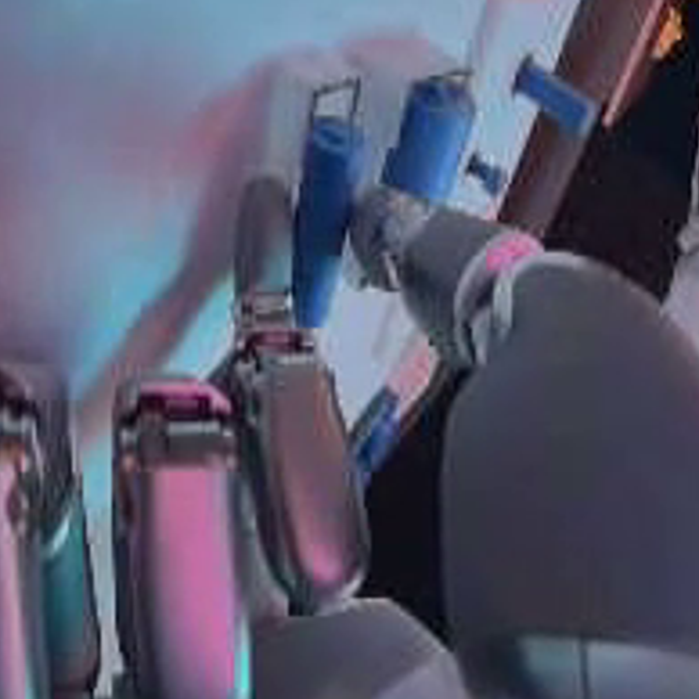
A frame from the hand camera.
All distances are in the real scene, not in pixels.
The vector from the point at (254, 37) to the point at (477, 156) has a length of 163 mm.
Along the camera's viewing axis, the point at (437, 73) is 138 mm out.
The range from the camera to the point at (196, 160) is 108 mm.
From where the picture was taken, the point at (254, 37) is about 102 mm away.
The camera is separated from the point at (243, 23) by 98 mm.
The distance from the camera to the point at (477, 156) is 237 mm.
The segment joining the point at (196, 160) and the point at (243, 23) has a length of 28 mm.
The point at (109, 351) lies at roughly 115 mm from the camera.
